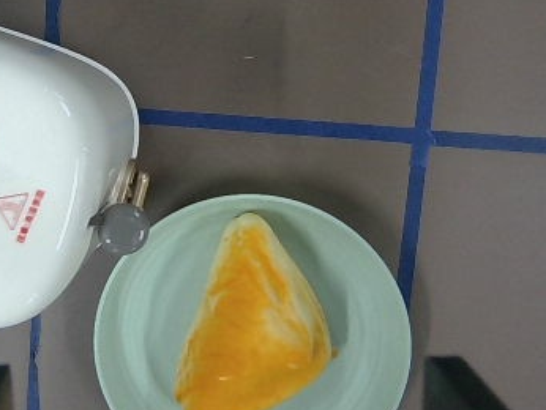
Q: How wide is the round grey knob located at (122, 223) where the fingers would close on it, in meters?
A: Roughly 0.023 m
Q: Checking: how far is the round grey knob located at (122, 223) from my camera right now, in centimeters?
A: Roughly 33.7 cm
